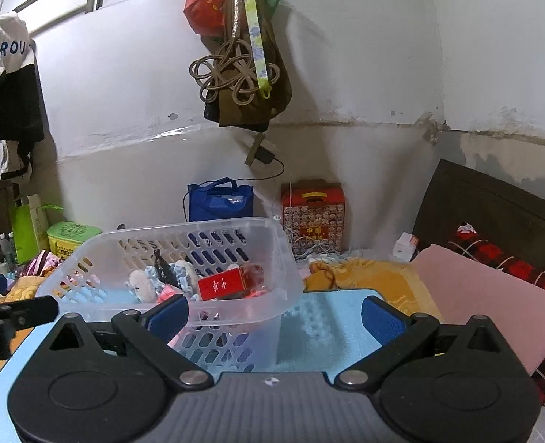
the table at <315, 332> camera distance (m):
0.33
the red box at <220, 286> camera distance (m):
0.26
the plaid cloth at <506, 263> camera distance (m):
0.58
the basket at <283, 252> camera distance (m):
0.27
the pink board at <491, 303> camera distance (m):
0.52
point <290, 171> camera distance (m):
1.09
